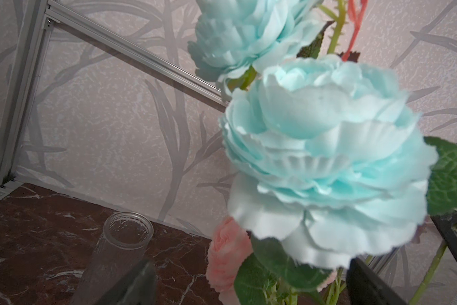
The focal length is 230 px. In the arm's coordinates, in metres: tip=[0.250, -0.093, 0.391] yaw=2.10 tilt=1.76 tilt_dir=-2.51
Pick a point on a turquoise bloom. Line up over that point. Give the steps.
Turquoise bloom: pixel (337, 133)
Where the gripper would land: (248, 273)
Offset right in the picture ≈ -0.007 m (as if seen from straight overhead; perspective puts the point's pixel right of the landing spot)
Offset up in the picture ≈ -0.020 m (as if seen from straight overhead; perspective puts the point's pixel above the landing spot)
Picture right, in the arm's axes = (cos(yaw), sin(yaw)) = (cos(2.10), sin(2.10)) = (-0.505, 0.863)
Picture up, in the arm's axes = (-sin(yaw), cos(yaw)) = (-0.863, -0.505)
Move = offset right · picture right + offset up · picture up = -0.007 · (-0.505, 0.863) + (-0.020) · (-0.863, -0.505) = (0.021, 0.004) m
Goal = tip + move = (0.250, -0.093) + (0.021, 0.004) = (0.271, -0.089) m
Distance to move = √(0.021² + 0.004²) = 0.021 m
Lined up before moving (within 0.02 m)? 0.021 ≥ 0.02, so no
